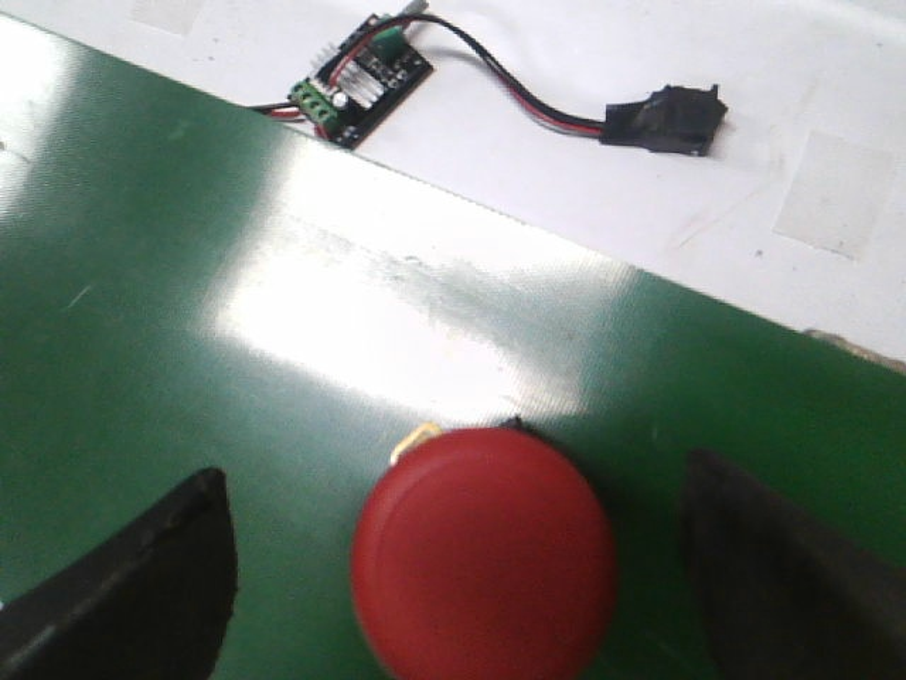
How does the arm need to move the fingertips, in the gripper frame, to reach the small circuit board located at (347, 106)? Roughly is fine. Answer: Left: 2 inches, then up: 2 inches, then forward: 7 inches.
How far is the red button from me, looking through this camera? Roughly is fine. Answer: 5 inches.
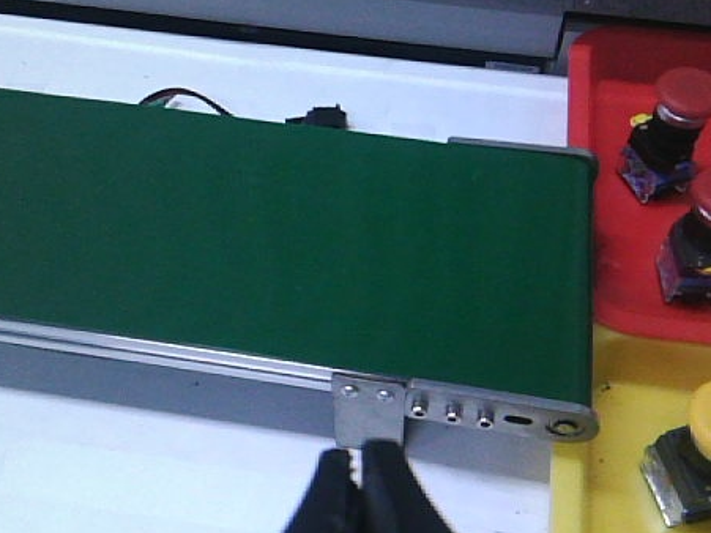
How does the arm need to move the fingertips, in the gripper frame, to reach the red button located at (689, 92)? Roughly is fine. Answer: Right: 7 inches, then up: 1 inch, then forward: 13 inches.
